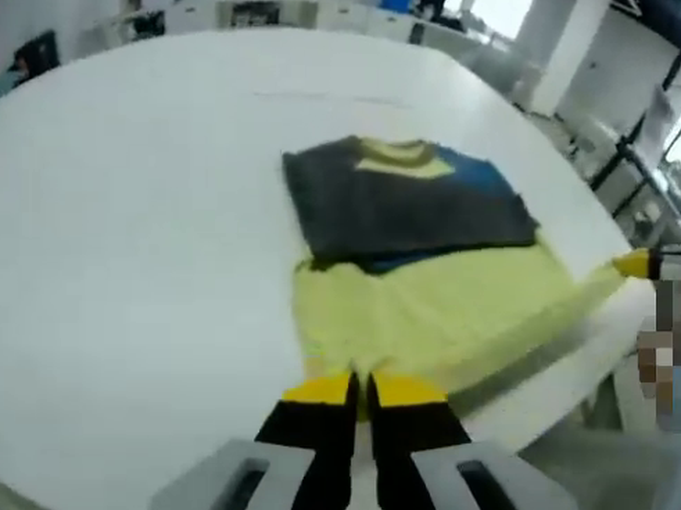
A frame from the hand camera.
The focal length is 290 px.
depth of the spot at pixel (151,178)
(a) 454 millimetres (b) 295 millimetres
=> b
What depth would a depth sensor at the camera report for the spot at pixel (366,190)?
(a) 754 millimetres (b) 215 millimetres (c) 327 millimetres (d) 497 millimetres
=> c
what is distance of the spot at pixel (128,237) to the camera
(a) 244 millimetres (b) 132 millimetres
=> a
Checking: how far is the spot at pixel (326,341) from my camera right now?
(a) 225 millimetres (b) 143 millimetres (c) 58 millimetres (d) 91 millimetres
=> a
Which has more distance from the camera: the spot at pixel (283,380) or the spot at pixel (129,222)?
(a) the spot at pixel (283,380) (b) the spot at pixel (129,222)
=> b
How far is the round white table at (111,241) from me, looking through this camera?
(a) 403 millimetres (b) 237 millimetres
=> b
I'd like the distance from the camera to the spot at pixel (290,227).
(a) 581 millimetres (b) 286 millimetres (c) 1179 millimetres (d) 141 millimetres
=> b
